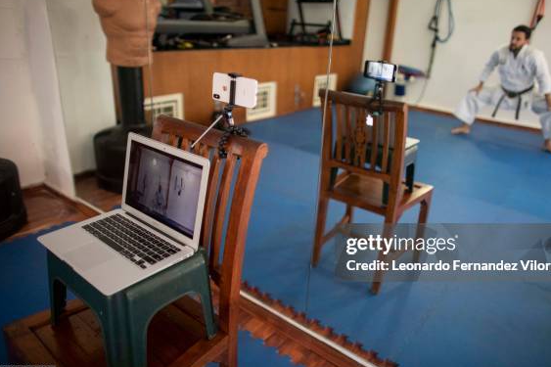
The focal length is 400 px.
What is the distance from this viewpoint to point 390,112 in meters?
1.65

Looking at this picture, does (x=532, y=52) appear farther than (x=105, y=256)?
Yes

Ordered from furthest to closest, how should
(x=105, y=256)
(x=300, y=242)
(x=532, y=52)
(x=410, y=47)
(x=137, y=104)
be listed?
1. (x=137, y=104)
2. (x=300, y=242)
3. (x=410, y=47)
4. (x=532, y=52)
5. (x=105, y=256)

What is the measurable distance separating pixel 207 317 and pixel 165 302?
0.16 metres

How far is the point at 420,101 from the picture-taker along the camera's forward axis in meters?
1.80

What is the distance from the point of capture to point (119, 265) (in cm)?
95

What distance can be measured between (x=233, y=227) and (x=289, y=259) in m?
1.20

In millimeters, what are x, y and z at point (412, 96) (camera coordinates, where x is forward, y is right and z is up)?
(1776, 618, 392)

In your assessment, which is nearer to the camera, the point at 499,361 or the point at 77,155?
the point at 499,361

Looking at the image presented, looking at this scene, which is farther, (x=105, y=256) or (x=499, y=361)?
(x=499, y=361)

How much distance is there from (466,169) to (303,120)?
1.03 meters

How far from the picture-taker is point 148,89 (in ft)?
8.91

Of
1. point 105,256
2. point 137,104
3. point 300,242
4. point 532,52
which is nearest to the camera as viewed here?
point 105,256

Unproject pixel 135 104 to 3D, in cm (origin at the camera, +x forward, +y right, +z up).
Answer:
(285, -100, 57)

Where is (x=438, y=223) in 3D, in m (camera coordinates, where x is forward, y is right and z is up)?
(1.89, 0.79, -0.19)

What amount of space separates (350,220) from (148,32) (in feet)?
5.64

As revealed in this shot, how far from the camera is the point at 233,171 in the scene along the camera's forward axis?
1.07 meters

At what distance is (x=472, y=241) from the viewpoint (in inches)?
68.4

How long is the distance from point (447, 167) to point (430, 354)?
37.8 inches

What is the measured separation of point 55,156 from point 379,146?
2.22 metres

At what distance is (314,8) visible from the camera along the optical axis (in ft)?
7.44

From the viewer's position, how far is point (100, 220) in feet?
3.80

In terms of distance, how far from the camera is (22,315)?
1729 mm
